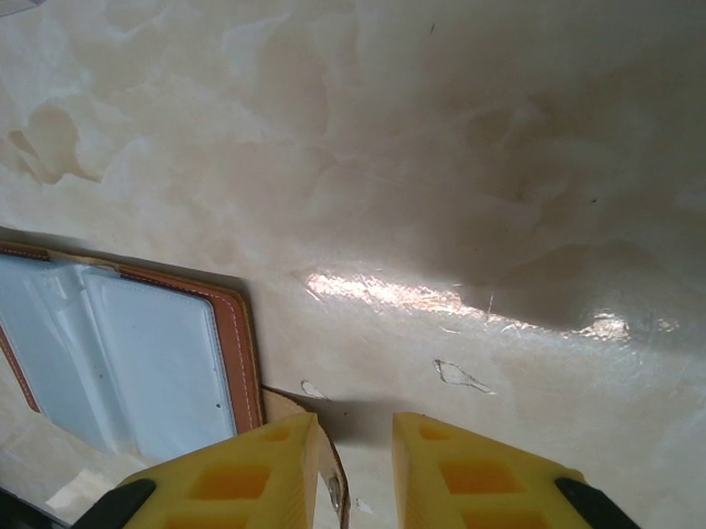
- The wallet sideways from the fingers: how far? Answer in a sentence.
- The lateral shift required before the jaws line up with the wallet is 8.8 cm to the left.
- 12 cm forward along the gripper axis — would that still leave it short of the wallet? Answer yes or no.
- No.
